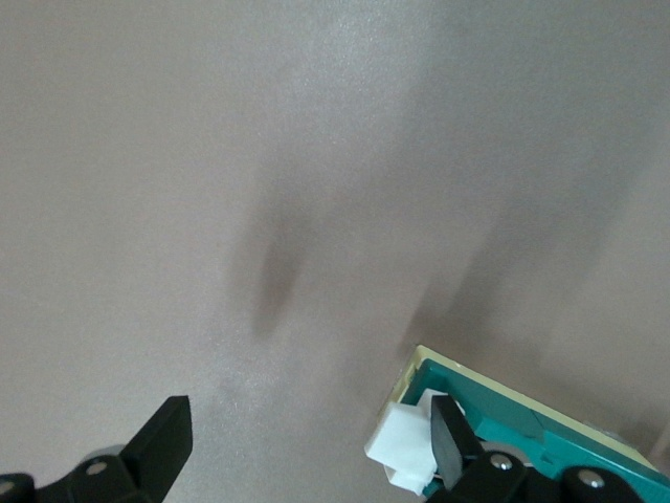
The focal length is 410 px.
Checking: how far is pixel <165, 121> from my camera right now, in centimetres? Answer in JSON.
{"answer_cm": 18}
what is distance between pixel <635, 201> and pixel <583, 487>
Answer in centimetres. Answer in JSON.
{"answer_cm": 14}
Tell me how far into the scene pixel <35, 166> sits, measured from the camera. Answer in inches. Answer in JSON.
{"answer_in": 7}
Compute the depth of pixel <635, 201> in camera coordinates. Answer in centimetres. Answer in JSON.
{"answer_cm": 18}
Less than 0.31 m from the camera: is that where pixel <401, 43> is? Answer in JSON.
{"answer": true}
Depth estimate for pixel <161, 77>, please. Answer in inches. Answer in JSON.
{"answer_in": 7}
